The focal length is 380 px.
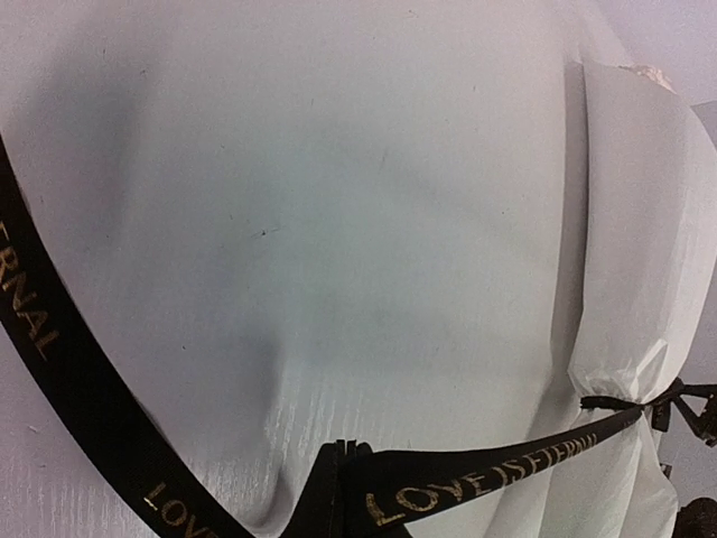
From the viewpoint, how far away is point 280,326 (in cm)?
13.3

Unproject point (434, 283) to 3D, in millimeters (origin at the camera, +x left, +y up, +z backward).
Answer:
(-40, -10, -173)

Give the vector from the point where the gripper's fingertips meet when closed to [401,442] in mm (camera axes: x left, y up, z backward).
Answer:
(-24, -30, -66)

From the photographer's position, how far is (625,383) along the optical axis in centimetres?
20.2

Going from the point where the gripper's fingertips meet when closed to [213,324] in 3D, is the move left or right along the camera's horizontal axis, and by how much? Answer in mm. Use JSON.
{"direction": "left", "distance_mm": 45}

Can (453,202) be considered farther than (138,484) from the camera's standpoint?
Yes

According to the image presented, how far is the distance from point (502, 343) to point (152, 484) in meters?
0.185

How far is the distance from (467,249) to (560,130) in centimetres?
16.6

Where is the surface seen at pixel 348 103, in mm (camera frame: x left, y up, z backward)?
(0, 67, -153)

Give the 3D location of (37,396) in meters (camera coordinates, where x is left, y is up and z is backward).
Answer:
(0.095, -0.041, -0.085)

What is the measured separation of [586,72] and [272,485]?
15.51 inches

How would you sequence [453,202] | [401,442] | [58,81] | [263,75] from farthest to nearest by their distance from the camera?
[453,202] → [401,442] → [263,75] → [58,81]

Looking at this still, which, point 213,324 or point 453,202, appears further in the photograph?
point 453,202

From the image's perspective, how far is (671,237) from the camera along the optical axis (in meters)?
0.199

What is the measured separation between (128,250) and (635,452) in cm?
28.6

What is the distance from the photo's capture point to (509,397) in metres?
0.206

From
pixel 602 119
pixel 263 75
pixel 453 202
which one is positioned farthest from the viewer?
pixel 602 119

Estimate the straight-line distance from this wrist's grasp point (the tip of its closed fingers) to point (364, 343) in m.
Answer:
0.061

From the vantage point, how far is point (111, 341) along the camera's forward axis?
0.101 m

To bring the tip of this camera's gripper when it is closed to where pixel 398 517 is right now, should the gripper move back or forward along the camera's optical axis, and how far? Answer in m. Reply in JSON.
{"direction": "back", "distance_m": 0.033}

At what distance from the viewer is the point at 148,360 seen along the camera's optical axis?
107 millimetres

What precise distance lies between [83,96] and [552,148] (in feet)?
0.948

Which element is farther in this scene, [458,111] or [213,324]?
[458,111]

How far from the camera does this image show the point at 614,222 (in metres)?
0.235

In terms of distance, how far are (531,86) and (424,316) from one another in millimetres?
201

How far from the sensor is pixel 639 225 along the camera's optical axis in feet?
0.715

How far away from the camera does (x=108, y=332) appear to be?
0.331ft
